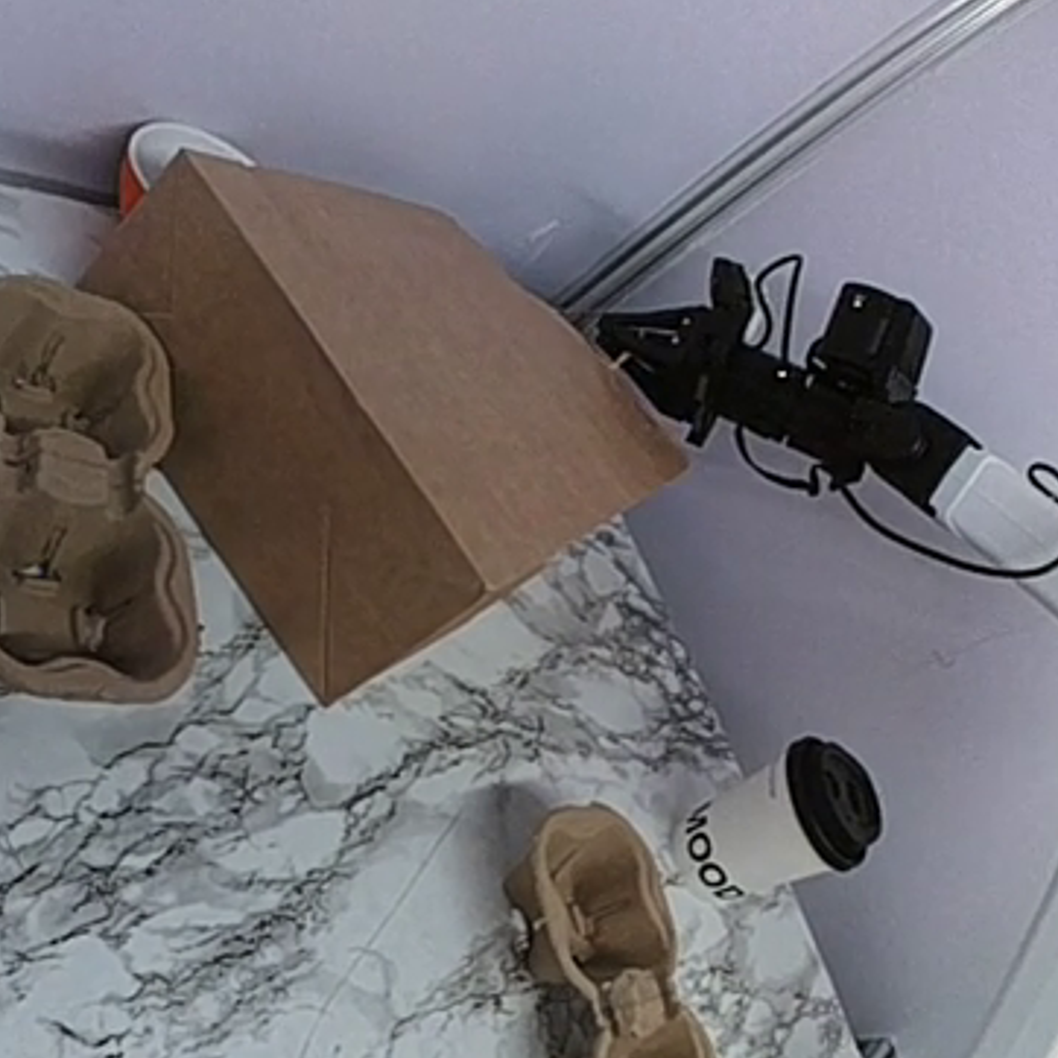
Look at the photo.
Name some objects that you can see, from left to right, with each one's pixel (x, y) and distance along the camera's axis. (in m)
- orange paper cup: [150, 147], 0.519 m
- white cup with black lid: [813, 808], 0.562 m
- black plastic lid: [834, 799], 0.563 m

